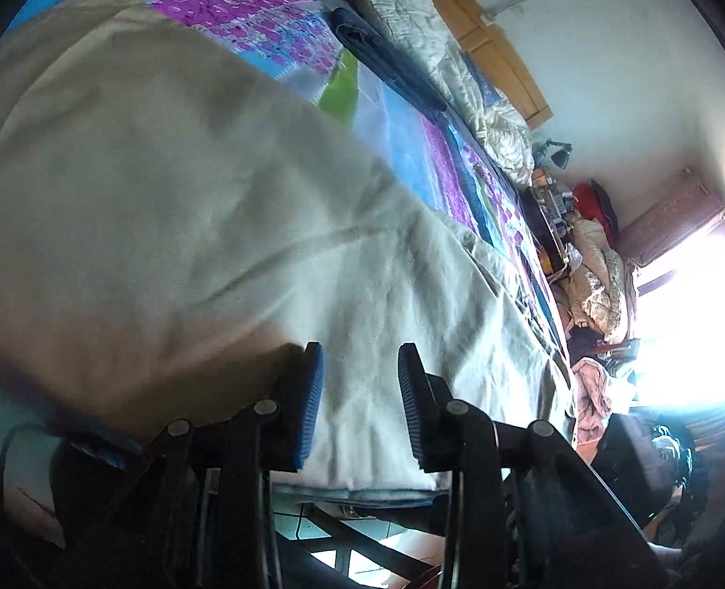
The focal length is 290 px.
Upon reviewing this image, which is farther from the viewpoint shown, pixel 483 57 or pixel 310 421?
pixel 483 57

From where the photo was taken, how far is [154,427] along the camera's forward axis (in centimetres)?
6.9

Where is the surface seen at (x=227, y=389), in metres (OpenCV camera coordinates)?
(-0.048, 0.035, 0.093)

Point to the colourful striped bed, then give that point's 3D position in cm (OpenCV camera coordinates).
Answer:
(408, 139), at (6.6, -21.6, 36.2)

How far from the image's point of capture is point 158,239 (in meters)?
0.088

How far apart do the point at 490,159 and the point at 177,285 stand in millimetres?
1405

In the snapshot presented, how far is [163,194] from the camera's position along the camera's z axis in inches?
3.60

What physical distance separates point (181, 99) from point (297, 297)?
0.405 feet

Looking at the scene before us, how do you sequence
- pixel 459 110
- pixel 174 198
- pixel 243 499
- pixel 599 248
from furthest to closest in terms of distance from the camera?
pixel 599 248
pixel 459 110
pixel 174 198
pixel 243 499

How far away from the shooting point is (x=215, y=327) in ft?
0.318

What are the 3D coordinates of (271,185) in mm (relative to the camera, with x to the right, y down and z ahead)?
(-45, -54, 132)

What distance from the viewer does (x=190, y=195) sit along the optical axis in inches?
3.95

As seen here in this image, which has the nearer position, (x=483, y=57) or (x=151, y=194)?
(x=151, y=194)

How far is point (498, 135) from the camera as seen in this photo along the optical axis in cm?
115.5

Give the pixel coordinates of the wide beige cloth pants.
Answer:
(182, 210)

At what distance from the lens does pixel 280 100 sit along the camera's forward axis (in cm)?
15.1

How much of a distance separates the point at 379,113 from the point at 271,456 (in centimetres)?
37.0

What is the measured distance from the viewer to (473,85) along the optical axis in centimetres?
99.2

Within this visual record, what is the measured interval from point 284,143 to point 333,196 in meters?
0.044
